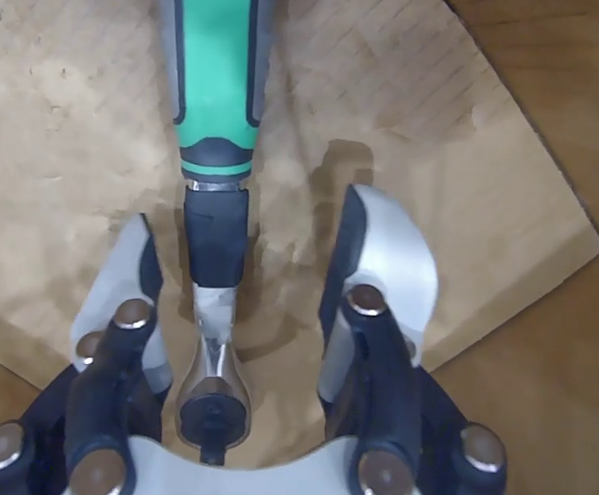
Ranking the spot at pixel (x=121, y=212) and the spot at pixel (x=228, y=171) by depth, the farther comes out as the spot at pixel (x=121, y=212).
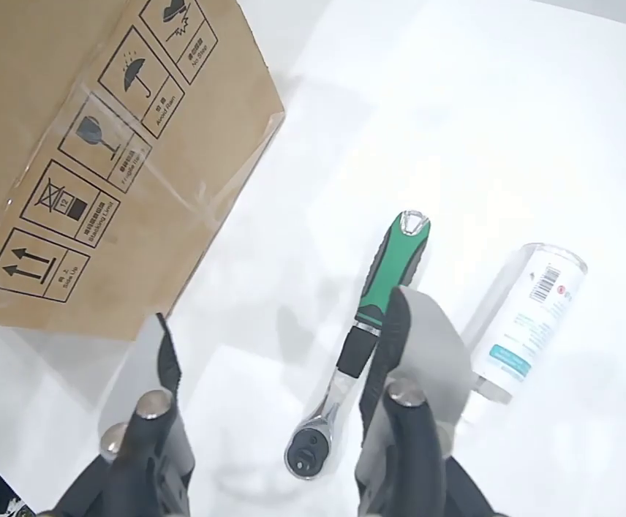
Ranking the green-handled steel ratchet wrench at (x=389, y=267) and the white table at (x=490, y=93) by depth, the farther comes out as the white table.
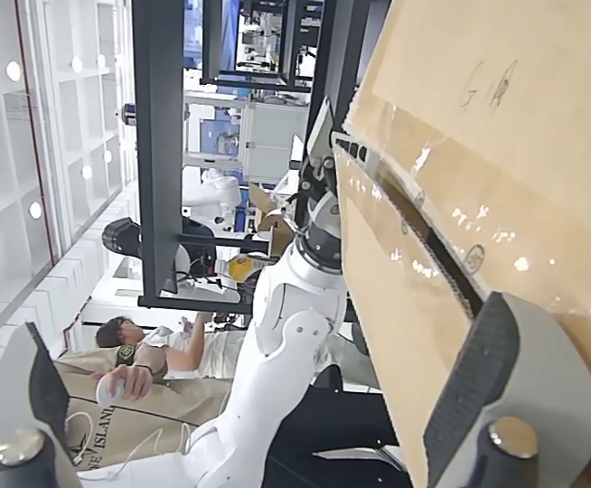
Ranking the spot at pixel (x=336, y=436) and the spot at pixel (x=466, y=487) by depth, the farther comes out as the spot at pixel (x=336, y=436).
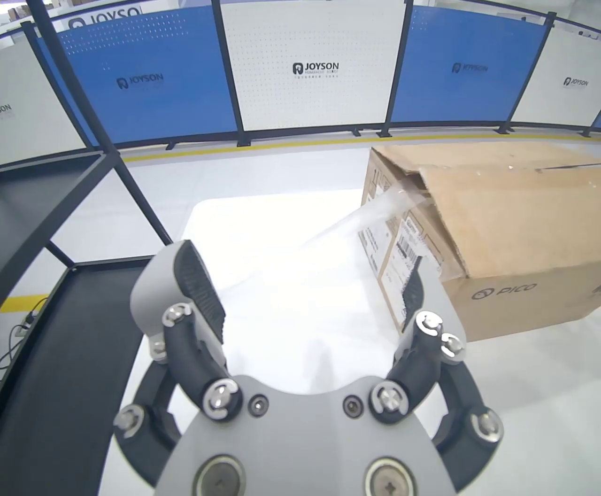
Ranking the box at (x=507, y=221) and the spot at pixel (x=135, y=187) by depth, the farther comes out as the spot at pixel (x=135, y=187).
